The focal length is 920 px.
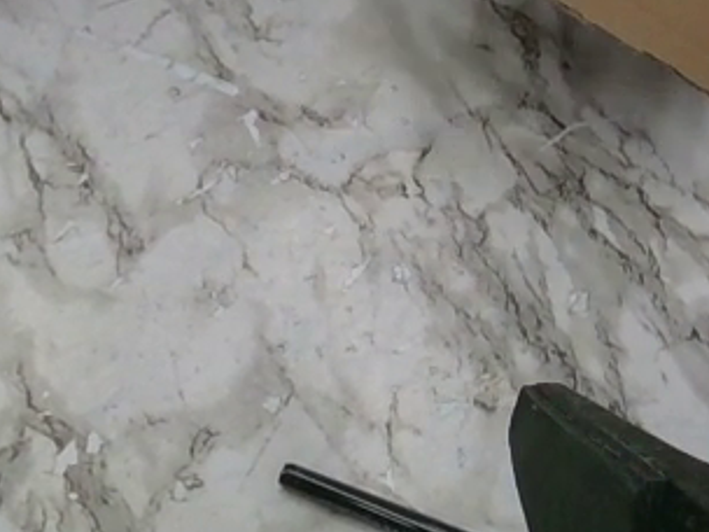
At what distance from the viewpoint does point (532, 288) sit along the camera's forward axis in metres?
0.362

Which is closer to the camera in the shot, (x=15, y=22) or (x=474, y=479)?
(x=474, y=479)

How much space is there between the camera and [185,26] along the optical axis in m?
0.429

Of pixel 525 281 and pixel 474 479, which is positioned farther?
pixel 525 281

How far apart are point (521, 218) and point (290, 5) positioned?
15.3cm

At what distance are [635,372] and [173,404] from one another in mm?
171

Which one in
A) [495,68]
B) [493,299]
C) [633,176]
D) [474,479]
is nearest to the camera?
[474,479]

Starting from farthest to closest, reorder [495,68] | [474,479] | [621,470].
[495,68] → [474,479] → [621,470]

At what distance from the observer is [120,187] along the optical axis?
1.269ft

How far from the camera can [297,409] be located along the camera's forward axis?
33.8cm

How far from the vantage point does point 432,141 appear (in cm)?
39.6

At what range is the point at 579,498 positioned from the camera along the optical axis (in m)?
0.121

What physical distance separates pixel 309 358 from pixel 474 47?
0.547ft

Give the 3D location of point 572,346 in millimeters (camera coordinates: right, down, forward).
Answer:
(81, 30, 349)

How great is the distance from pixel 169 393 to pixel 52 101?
15.6 cm

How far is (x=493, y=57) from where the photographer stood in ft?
1.368

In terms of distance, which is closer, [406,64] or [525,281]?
[525,281]

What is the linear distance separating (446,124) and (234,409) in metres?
0.154

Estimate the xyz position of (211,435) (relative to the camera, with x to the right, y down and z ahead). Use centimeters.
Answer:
(-5.3, 6.2, 33.4)

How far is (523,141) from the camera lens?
0.395m

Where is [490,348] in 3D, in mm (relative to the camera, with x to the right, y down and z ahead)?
(51, 31, 350)

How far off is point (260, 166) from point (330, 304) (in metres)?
0.072

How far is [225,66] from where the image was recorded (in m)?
0.417
